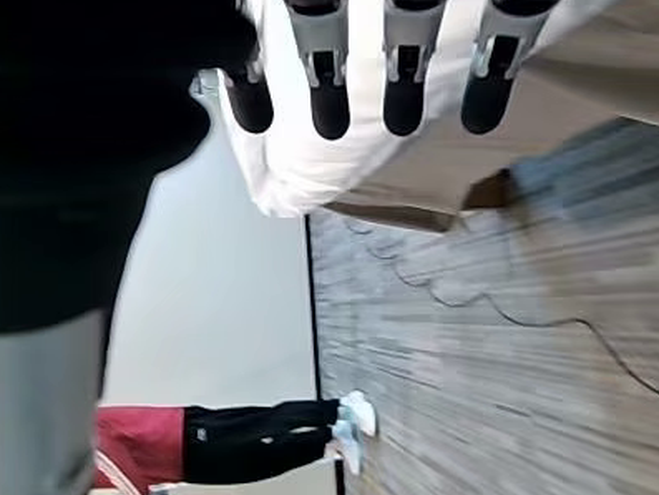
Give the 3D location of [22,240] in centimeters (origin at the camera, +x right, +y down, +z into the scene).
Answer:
(-3.1, -0.1, 5.3)

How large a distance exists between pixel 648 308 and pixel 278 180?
2.085ft

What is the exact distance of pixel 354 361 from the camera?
8.203 feet

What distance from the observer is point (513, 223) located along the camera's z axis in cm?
119.2

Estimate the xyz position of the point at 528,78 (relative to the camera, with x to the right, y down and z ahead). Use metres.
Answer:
(0.158, -0.134, 0.408)

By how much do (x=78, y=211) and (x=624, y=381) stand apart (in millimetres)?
1052

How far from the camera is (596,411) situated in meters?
1.001

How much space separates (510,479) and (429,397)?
432 millimetres

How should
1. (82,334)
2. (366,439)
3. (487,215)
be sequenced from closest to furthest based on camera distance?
(82,334)
(487,215)
(366,439)

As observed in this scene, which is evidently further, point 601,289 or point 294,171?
point 601,289

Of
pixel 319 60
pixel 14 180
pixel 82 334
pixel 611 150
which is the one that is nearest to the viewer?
pixel 14 180

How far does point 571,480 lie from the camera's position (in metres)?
1.091

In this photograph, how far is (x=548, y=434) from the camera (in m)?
1.146

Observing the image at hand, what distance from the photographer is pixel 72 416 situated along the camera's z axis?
0.075 meters

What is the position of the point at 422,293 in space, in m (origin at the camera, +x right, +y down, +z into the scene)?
(0.303, 0.146, 1.698)

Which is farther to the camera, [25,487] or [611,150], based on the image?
[611,150]

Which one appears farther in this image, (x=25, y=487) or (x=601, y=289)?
(x=601, y=289)

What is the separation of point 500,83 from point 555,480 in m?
1.200

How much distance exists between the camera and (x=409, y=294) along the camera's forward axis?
1.810 meters

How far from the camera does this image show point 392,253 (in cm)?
192.6

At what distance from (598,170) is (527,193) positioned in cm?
20.6

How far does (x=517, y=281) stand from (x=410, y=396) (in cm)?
80.4

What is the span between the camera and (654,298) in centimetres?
85.4
